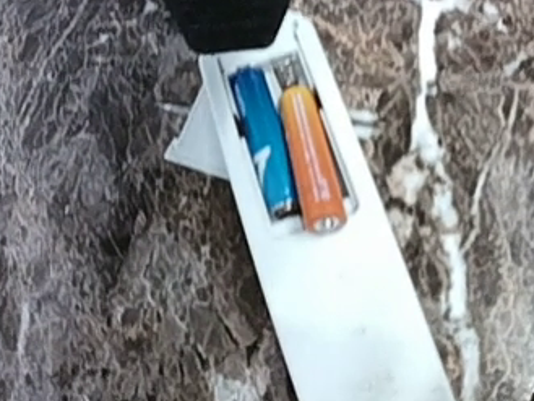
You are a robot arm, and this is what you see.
Q1. Looking at the orange-red battery at pixel (315,177), how wide is it? Measure in inches.
A1. 0.4 inches

Q2. what depth is the blue battery at pixel (258,112) at
Measure in inches.
A2. 6.0 inches

Q3. How far apart are the blue battery at pixel (258,112) and the orange-red battery at pixel (315,177) in real space, point to point? Measure in inches.
A3. 1.1 inches

